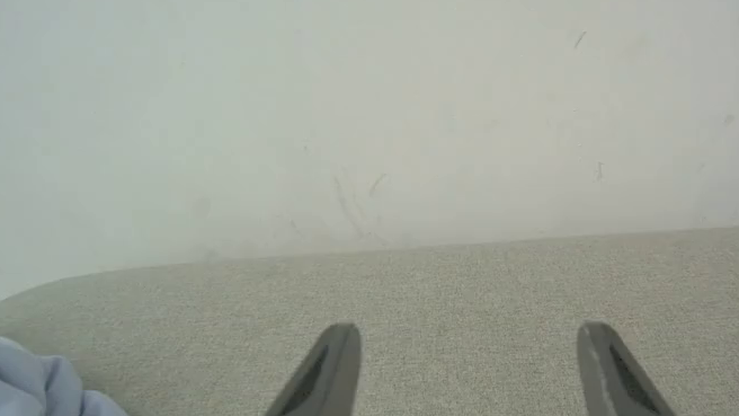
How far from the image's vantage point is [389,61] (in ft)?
1.722

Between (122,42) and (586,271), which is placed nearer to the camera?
(586,271)

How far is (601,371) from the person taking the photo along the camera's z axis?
8.2 centimetres

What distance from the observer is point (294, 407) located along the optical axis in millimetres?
85

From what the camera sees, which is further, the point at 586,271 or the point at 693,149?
the point at 693,149

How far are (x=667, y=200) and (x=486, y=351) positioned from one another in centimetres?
36.6

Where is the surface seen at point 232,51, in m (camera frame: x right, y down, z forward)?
(-0.118, -0.136, 0.541)

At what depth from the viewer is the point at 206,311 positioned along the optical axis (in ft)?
1.338

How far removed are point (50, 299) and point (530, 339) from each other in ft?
1.253

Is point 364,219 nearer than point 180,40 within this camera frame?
No

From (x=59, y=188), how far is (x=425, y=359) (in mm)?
478

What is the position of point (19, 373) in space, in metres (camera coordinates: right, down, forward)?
(-0.159, 0.077, 0.283)

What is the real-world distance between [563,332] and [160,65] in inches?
16.97

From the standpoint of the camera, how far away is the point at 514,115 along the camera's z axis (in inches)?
20.99

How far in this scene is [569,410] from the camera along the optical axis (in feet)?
0.826

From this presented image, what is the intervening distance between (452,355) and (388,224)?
0.312 m

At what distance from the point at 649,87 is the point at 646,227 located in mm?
158

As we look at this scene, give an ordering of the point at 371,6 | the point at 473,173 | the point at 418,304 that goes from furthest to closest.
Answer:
1. the point at 473,173
2. the point at 371,6
3. the point at 418,304

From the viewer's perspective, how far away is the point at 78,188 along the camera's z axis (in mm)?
632

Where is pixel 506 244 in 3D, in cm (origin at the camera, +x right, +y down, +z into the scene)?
(10.6, 2.9, 43.1)

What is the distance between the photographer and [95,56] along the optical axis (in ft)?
1.833

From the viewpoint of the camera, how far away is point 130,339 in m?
0.392

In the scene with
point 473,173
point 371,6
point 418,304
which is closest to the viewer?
point 418,304
